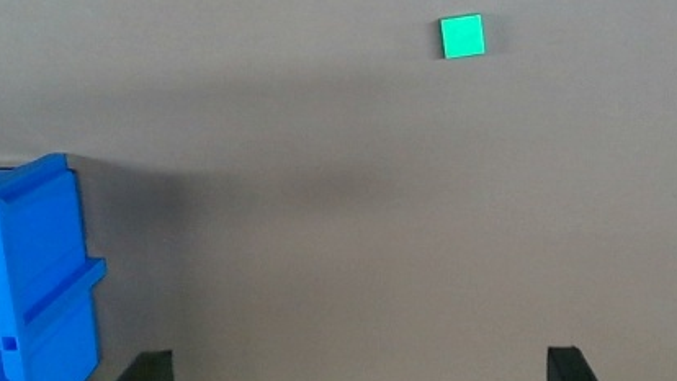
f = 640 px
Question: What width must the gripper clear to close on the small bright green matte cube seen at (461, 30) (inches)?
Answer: The small bright green matte cube seen at (461, 30) measures 1.5 in across.

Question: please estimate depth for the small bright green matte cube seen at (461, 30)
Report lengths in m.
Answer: Measured from the camera, the small bright green matte cube seen at (461, 30) is 0.566 m away.

